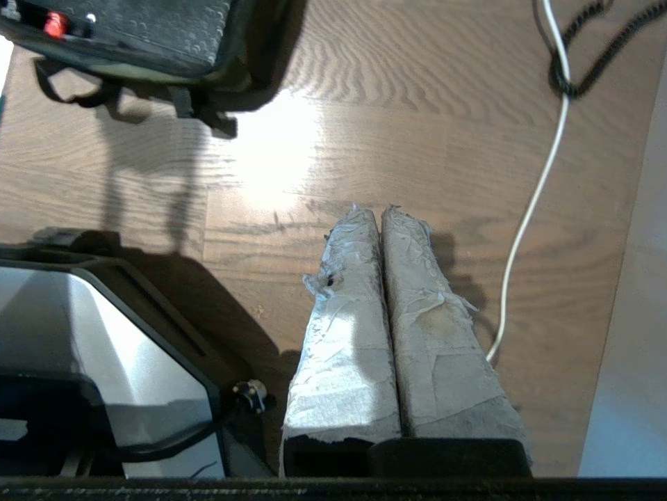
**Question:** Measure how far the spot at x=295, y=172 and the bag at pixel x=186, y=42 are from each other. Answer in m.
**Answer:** Estimated: 0.224 m.

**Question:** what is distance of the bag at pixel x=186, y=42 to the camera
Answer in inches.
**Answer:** About 18.2 in.

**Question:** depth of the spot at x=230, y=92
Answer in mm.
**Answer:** I'd say 621 mm.

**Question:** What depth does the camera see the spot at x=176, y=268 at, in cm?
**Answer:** I'd estimate 65.1 cm.

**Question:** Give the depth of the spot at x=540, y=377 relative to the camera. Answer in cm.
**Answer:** 68.0 cm or so.

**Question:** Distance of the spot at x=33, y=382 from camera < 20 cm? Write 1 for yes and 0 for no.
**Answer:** 0

